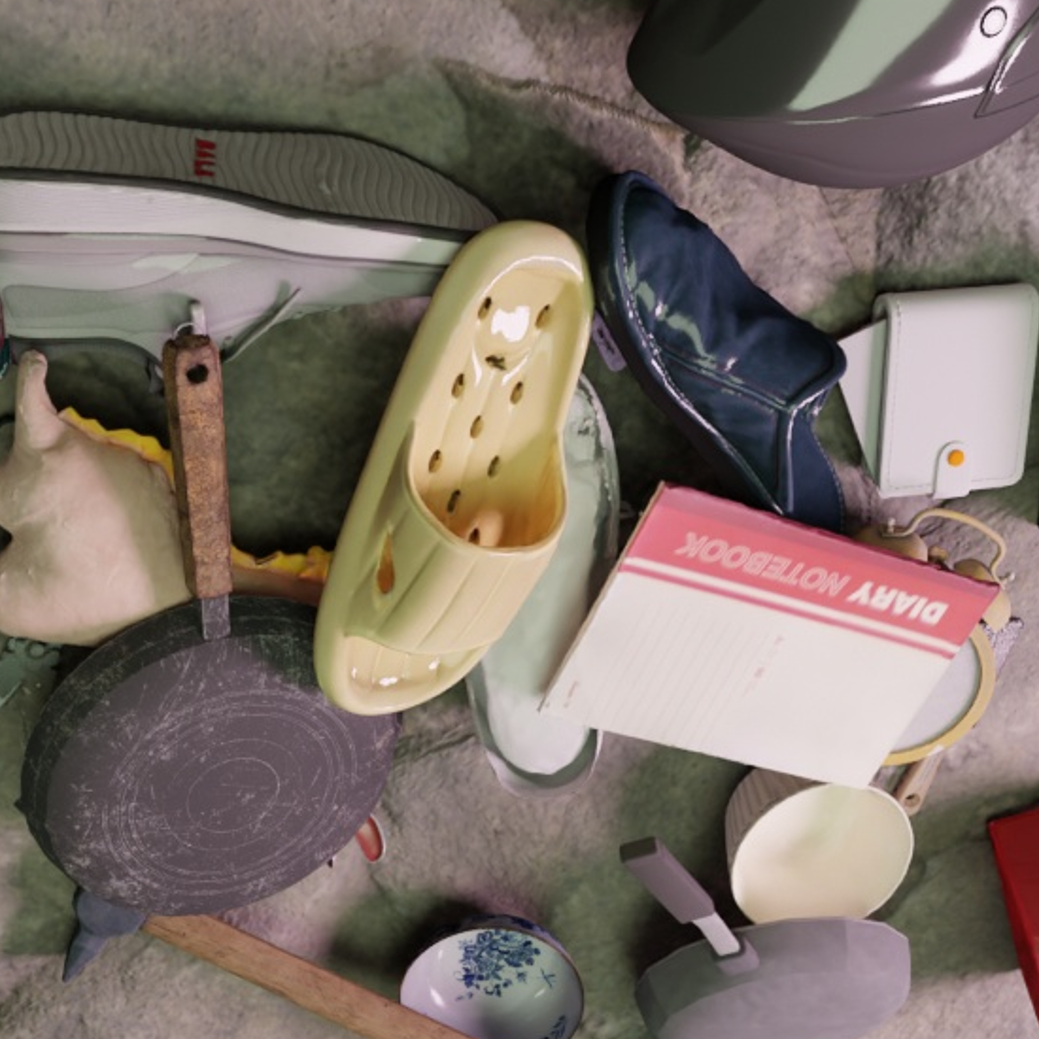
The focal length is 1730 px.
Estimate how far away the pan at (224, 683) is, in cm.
86.3
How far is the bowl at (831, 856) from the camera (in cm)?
107.0
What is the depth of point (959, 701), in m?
1.077
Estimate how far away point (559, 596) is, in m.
0.897
